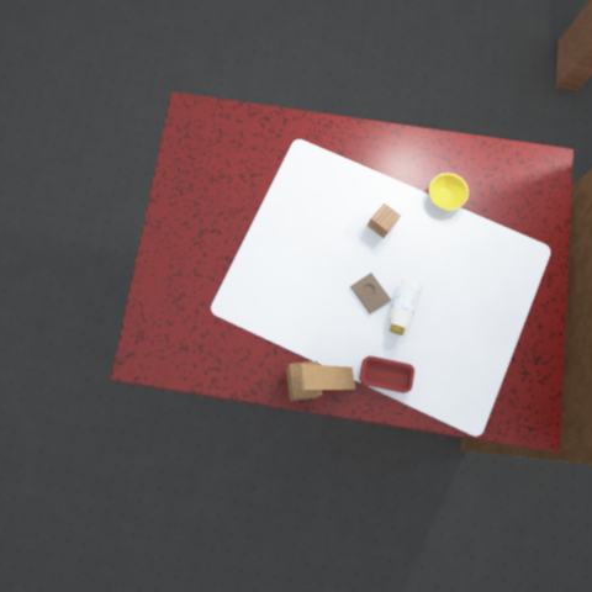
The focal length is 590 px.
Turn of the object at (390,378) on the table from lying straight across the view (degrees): 11
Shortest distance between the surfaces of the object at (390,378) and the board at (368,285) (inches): 3.5
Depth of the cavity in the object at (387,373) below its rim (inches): 0.5
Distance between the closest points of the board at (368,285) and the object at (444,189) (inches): 8.0
